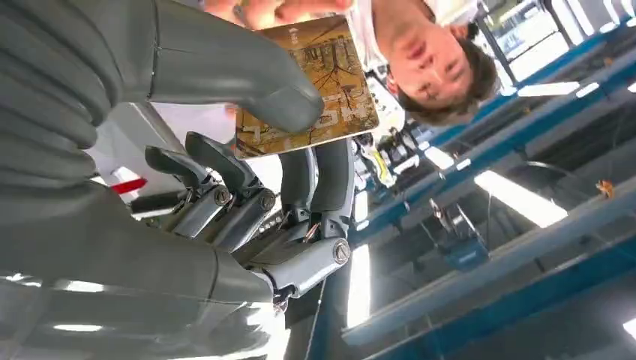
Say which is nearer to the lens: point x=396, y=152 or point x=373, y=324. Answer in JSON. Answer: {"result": "point x=396, y=152"}
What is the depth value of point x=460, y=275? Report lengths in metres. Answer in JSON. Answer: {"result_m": 2.28}
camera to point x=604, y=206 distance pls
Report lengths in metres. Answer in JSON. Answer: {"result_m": 1.99}
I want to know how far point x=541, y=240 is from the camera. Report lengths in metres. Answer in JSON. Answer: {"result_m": 2.12}
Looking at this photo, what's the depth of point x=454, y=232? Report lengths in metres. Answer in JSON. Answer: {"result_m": 2.08}
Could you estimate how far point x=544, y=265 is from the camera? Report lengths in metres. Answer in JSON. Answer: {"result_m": 2.26}
